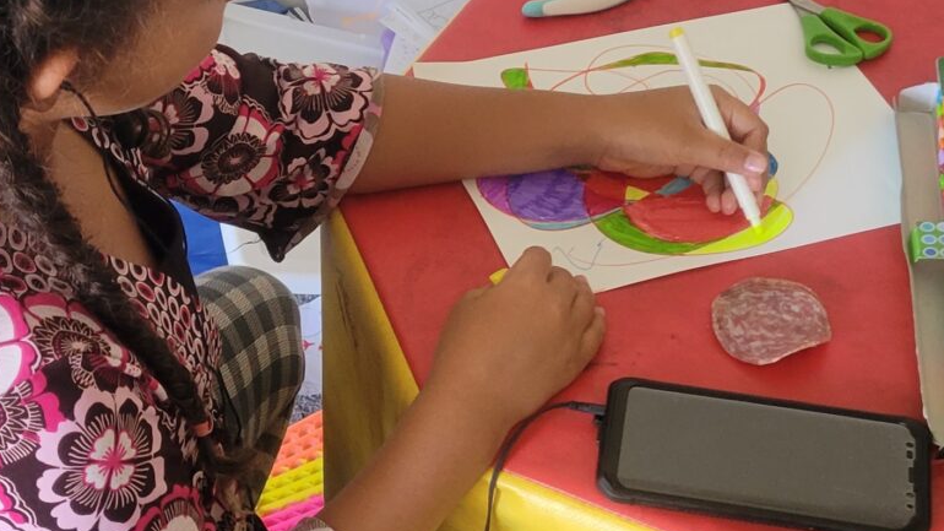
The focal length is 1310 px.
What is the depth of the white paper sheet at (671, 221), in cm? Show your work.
Edge pixels: (463, 185), (894, 115)
Actual size ≈ 25.0 cm
Size in the image = sqrt((894 - 463)^2 + (185 - 115)^2) = 437 px
Distance from the camera = focal length * actual size / size in the image = 1310 * 25.0 / 437 = 74.9 cm
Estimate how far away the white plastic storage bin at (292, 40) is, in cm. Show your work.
Edge pixels: (223, 23), (383, 61)
Actual size ≈ 18.1 cm
Size in the image = sqrt((383 - 223)^2 + (61 - 23)^2) = 164 px
Distance from the camera = focal length * actual size / size in the image = 1310 * 18.1 / 164 = 144.6 cm
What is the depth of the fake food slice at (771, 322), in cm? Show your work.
Edge pixels: (711, 323), (830, 323)
Actual size ≈ 5.8 cm
Size in the image = 830 - 711 = 119 px
Distance from the camera = focal length * actual size / size in the image = 1310 * 5.8 / 119 = 63.8 cm
